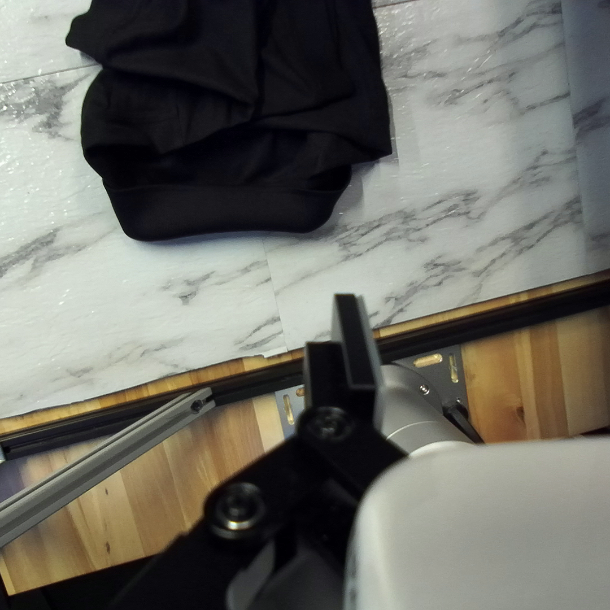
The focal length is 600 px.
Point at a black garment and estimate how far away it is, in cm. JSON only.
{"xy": [235, 102], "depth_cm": 48.0}
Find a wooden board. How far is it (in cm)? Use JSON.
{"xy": [567, 375], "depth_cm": 61.1}
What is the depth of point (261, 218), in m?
0.50
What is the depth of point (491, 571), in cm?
6.3
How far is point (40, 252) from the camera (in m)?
0.50
